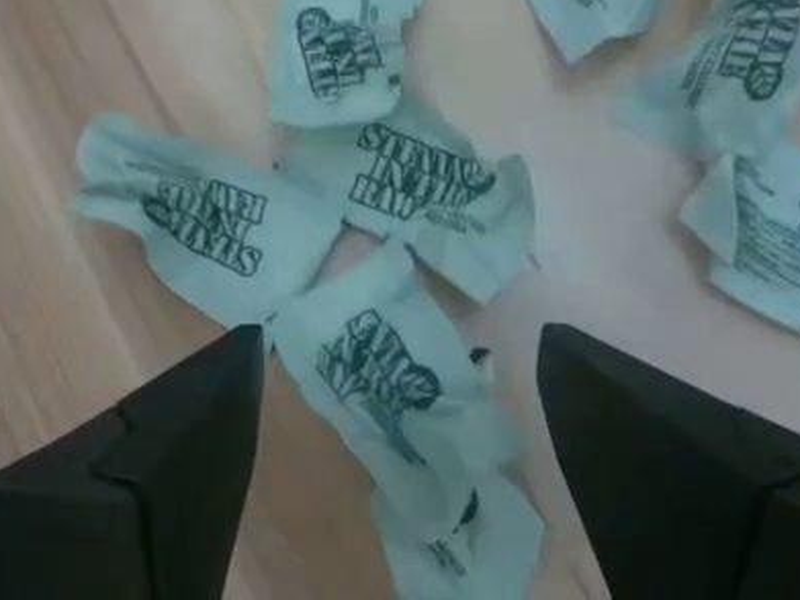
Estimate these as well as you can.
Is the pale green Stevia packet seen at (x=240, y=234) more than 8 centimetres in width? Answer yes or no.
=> No.
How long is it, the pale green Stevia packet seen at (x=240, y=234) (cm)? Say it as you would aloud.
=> Six centimetres.
